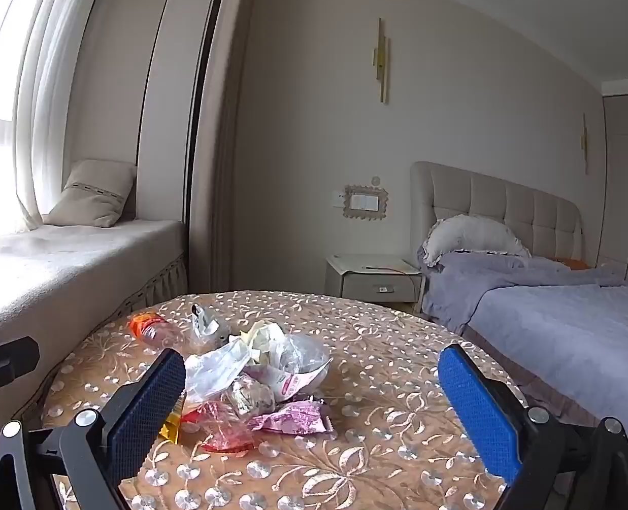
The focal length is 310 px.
The real-world distance between point 549,441 and point 199,463 is approximately 0.32m.
A straight line from point 172,490 to point 410,143 would be 2.00m long.
The z-distance from the camera to point 199,463 is 0.26m.
Looking at point 172,490 and point 323,273, what sits nearer the lens is point 172,490.
From the lens, point 422,171 is about 1.79m away.
A straight line from point 336,77 to point 422,171 would be 0.78m long.
Seen from the camera, point 549,441 lies at a depth of 0.05m.
